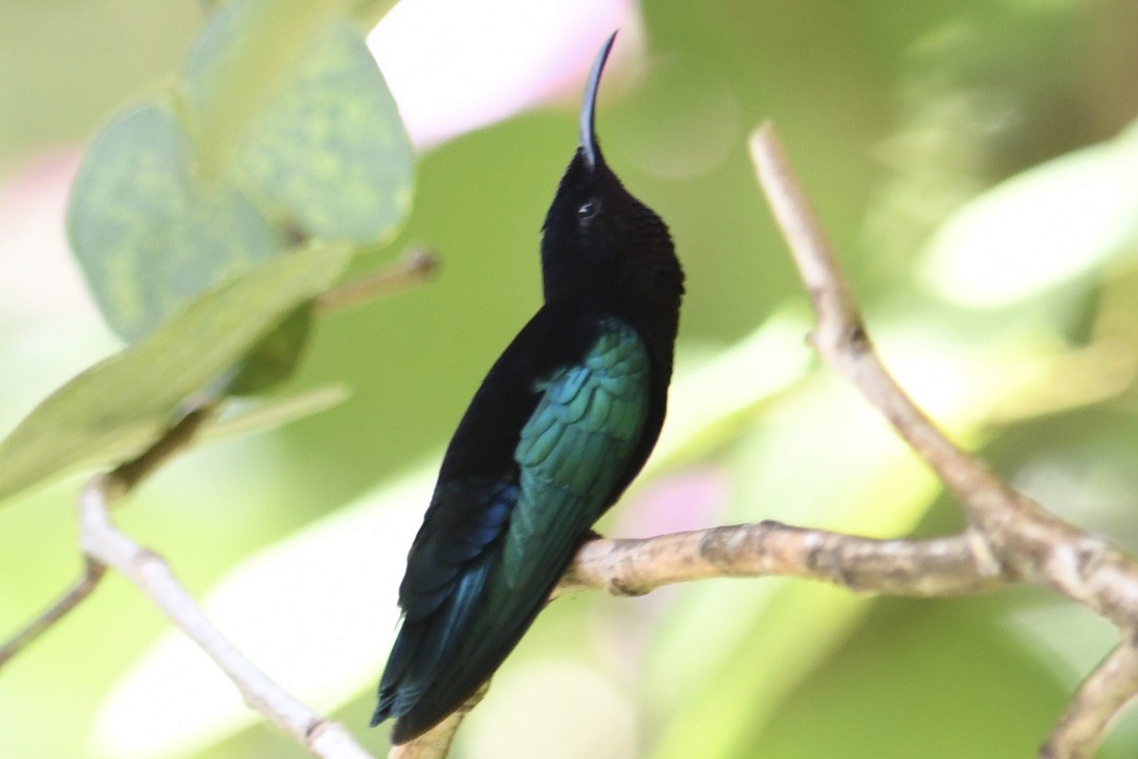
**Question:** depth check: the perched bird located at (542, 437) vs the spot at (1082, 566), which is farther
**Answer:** The perched bird located at (542, 437).

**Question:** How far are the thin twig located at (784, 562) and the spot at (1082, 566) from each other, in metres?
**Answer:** Around 0.040 m.

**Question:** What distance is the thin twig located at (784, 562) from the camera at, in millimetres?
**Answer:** Around 212 mm.

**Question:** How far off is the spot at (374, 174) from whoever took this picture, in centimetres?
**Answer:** Around 26.0 cm.

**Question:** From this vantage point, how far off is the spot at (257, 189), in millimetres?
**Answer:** Around 276 mm.

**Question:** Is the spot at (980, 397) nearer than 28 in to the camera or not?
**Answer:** Yes.

